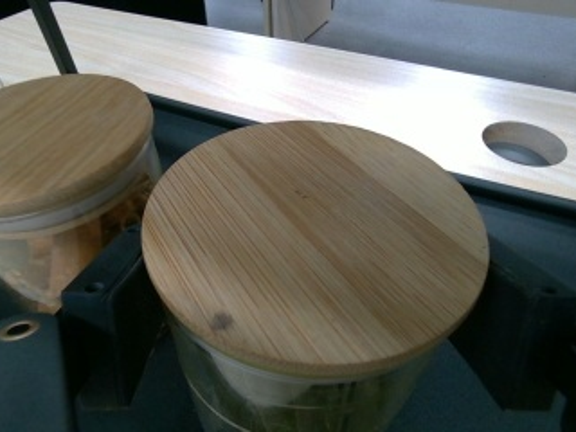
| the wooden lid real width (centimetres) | 6.4 |
